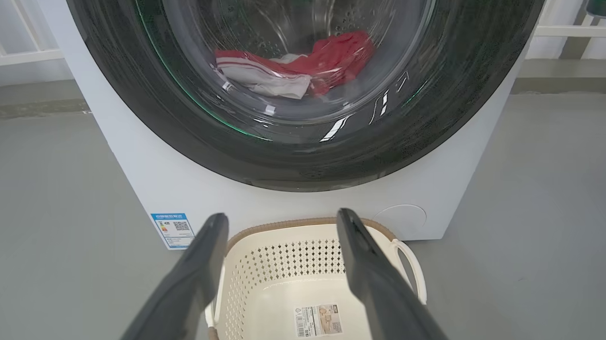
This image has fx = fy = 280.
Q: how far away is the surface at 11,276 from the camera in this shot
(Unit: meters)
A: 0.531 m
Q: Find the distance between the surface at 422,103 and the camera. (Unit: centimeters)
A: 33.2 cm
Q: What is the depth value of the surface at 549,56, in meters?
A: 1.242 m
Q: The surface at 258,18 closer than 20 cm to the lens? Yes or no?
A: No
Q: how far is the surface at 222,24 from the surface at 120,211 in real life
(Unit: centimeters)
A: 54.1 cm
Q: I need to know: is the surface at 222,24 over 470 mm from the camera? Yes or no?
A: No
